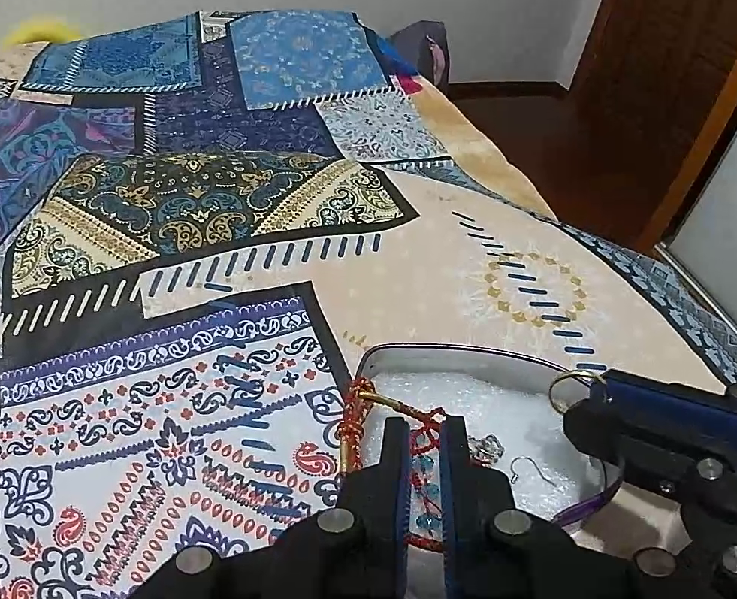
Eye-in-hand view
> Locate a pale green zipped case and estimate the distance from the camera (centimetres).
pale green zipped case not found
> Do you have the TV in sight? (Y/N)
N
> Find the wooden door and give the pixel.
x=692, y=19
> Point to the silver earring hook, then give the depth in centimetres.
x=527, y=470, 14.3cm
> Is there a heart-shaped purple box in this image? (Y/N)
Y
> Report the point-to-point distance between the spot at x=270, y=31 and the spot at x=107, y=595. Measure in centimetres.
approximately 65.8cm
